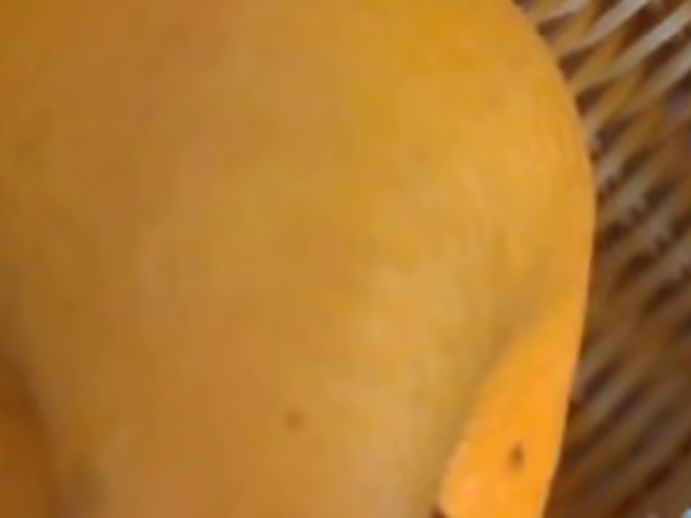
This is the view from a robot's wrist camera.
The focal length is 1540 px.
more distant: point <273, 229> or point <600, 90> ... point <600, 90>
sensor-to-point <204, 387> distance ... 8.6 centimeters
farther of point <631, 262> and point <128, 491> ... point <631, 262>
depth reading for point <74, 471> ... 8.8 centimeters
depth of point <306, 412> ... 8.5 centimeters
